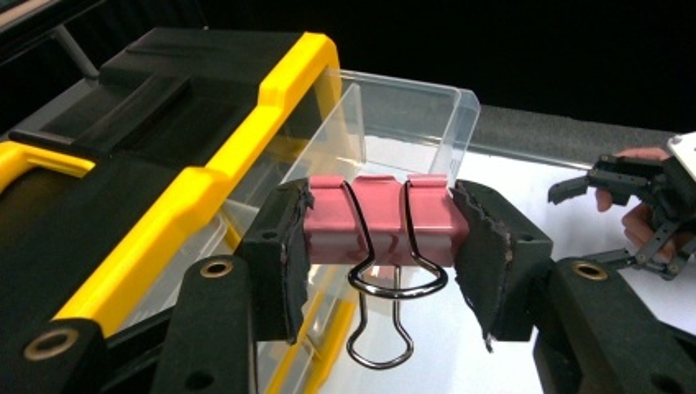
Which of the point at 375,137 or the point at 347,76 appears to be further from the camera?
the point at 375,137

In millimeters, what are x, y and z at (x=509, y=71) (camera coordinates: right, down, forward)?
(590, -460, 1293)

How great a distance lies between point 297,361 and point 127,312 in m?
0.200

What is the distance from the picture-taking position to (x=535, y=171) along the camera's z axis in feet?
1.743

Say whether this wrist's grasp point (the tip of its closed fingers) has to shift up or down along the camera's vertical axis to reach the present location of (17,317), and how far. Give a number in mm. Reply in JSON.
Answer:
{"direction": "down", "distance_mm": 35}

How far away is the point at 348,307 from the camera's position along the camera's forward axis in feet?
1.346

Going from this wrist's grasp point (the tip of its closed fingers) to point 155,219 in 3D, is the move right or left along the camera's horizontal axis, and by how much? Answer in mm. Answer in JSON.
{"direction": "left", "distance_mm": 88}

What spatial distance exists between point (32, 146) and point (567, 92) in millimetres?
1481

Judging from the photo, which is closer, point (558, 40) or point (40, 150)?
point (40, 150)

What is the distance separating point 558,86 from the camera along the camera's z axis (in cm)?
126.2

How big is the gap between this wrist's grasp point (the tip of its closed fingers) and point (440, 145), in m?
0.083

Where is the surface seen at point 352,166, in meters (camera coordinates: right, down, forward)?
(0.003, -0.023, 0.264)

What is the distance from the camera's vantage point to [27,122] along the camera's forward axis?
51.38 inches

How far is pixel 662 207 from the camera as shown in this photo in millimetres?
331

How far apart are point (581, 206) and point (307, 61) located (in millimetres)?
450

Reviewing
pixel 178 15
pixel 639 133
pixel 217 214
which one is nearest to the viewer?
pixel 217 214

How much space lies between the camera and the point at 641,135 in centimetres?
126.3

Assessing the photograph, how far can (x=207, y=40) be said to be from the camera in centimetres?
24.4

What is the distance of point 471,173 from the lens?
1.793 ft

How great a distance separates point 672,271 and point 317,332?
1.028 feet

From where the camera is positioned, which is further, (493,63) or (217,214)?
(493,63)

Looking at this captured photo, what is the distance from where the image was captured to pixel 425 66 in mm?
1420

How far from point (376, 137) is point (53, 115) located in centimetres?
163.2

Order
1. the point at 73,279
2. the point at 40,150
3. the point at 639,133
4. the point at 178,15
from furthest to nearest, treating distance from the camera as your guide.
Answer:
1. the point at 178,15
2. the point at 639,133
3. the point at 40,150
4. the point at 73,279

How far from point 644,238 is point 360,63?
4.448 ft

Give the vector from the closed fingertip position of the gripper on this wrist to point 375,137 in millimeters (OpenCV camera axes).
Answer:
(10, -52, 149)

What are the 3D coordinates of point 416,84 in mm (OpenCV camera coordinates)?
(42, -69, 217)
